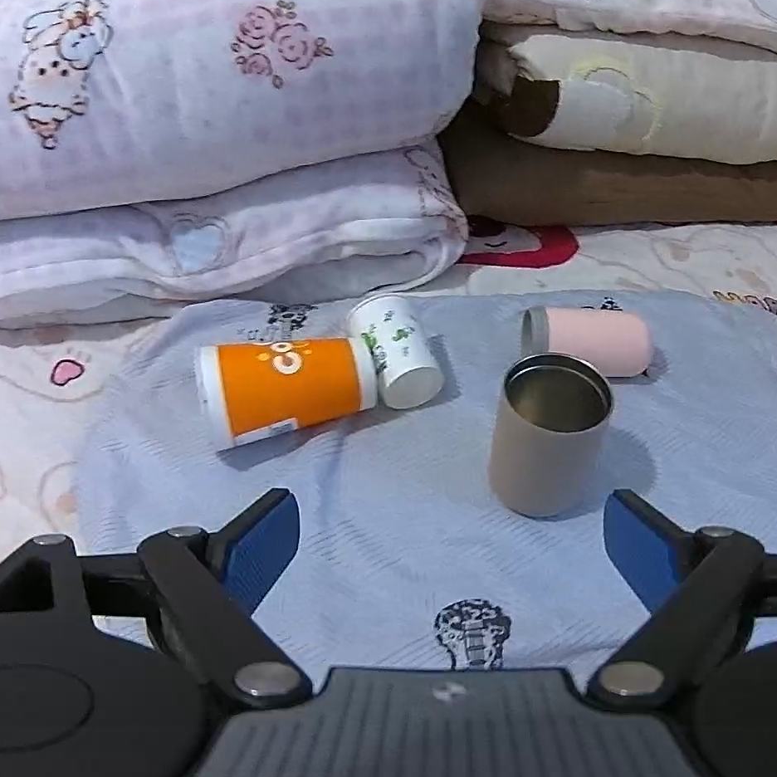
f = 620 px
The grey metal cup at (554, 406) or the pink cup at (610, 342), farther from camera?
pink cup
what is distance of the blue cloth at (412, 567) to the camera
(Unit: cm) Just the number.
41.1
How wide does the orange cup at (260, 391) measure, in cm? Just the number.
6.8
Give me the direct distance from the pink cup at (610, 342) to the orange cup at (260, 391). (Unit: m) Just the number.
0.294
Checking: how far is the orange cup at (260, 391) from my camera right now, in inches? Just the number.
17.4
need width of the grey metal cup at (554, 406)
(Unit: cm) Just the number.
7.0
